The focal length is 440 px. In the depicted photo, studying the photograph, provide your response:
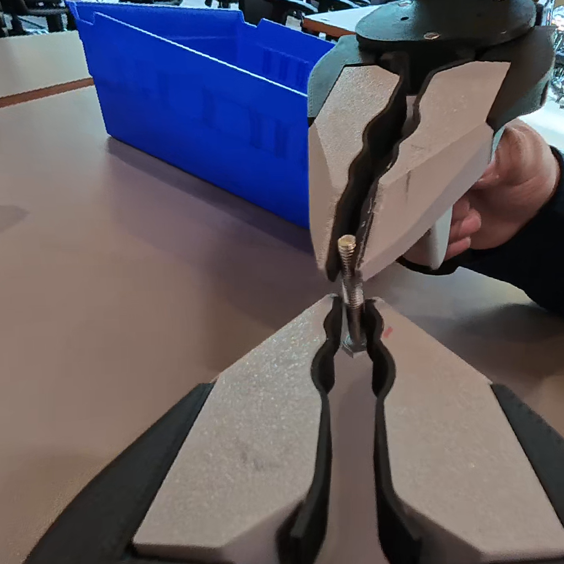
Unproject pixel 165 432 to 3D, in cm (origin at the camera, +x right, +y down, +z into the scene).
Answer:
(-2.1, 2.9, 8.5)

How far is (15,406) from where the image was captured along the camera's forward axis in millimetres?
214

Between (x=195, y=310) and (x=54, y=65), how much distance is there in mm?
497

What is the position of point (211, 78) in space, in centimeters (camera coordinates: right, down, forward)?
(-4.7, -14.6, 36.7)

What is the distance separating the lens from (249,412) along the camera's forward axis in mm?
87

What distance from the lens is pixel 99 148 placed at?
1.496 feet

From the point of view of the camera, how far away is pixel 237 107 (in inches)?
14.34

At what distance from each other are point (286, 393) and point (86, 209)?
0.314 metres

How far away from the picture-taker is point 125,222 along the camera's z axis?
0.356m

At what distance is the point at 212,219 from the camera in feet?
1.240

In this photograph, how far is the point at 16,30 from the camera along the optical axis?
9.539ft

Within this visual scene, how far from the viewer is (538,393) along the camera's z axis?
25.0 cm

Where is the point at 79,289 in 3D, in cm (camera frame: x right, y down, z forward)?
(-11.5, 0.8, 28.7)

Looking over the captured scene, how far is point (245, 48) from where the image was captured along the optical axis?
57.1 cm
